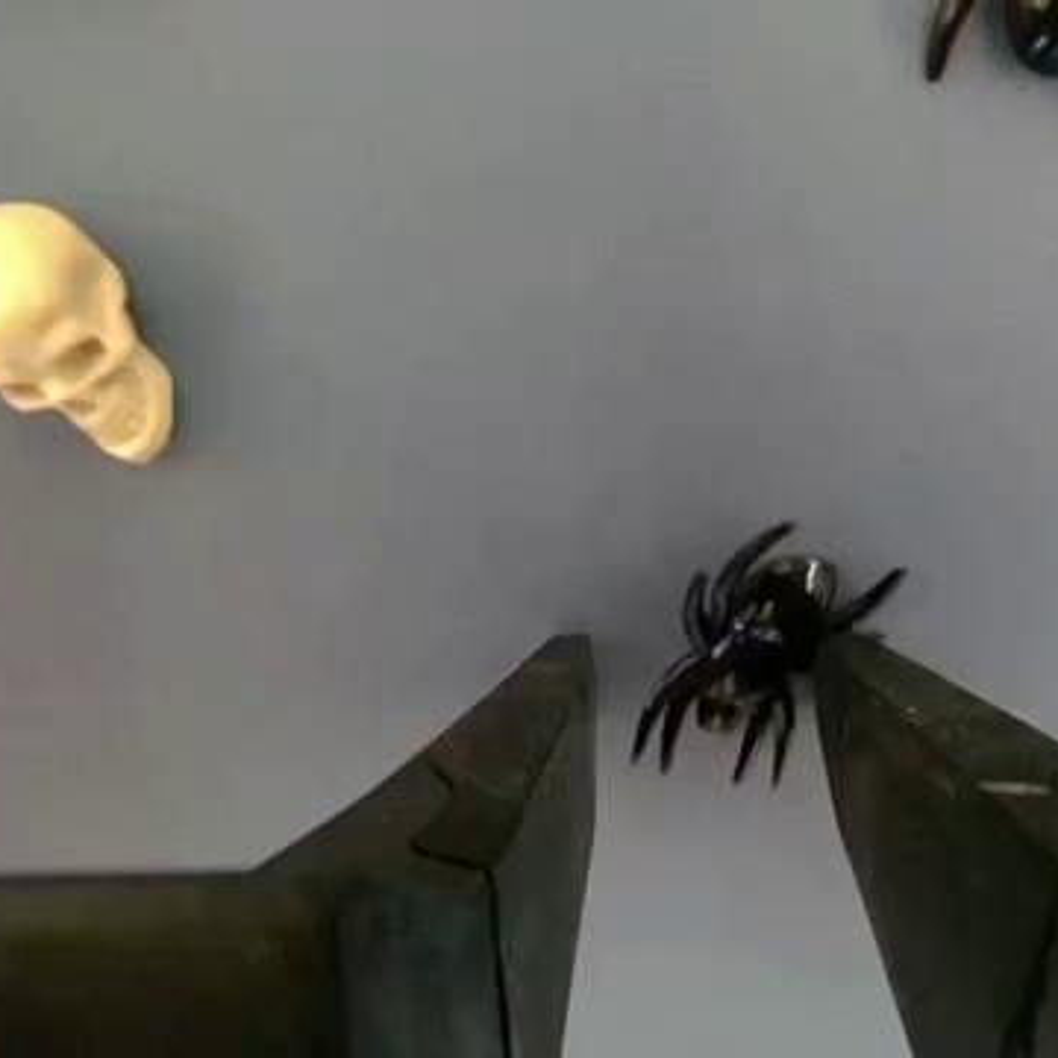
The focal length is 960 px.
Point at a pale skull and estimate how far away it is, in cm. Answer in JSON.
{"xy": [19, 280], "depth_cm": 8.1}
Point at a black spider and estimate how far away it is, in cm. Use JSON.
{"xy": [765, 618], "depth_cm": 10.5}
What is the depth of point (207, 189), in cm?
9.0
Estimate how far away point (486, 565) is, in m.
0.103
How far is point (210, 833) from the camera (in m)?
0.113
